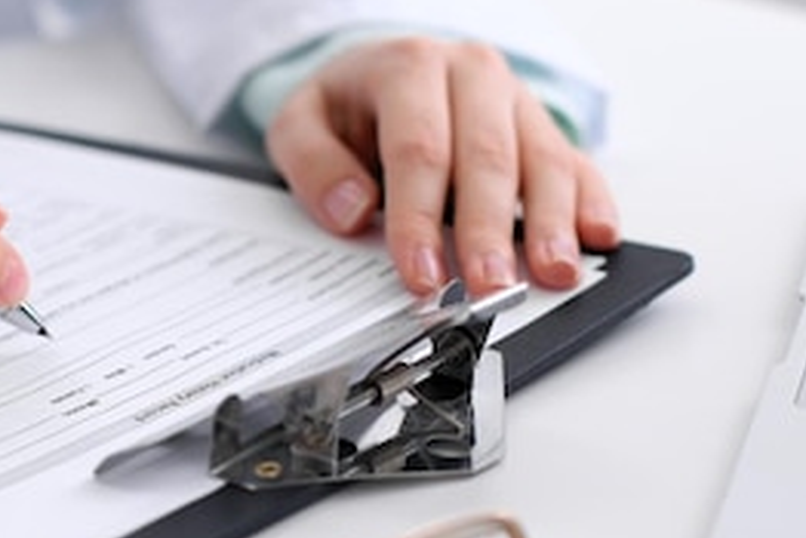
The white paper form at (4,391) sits 28.6 in from the camera.
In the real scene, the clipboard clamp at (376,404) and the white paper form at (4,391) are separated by 3.1 in, point to point.
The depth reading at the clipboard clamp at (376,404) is 27.6 in.
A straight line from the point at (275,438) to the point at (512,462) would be 2.0 in long.
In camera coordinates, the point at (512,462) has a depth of 27.8 in.
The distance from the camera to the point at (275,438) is 27.1 in.
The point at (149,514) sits 26.4 in from the camera.
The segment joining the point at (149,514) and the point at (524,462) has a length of 3.3 in.
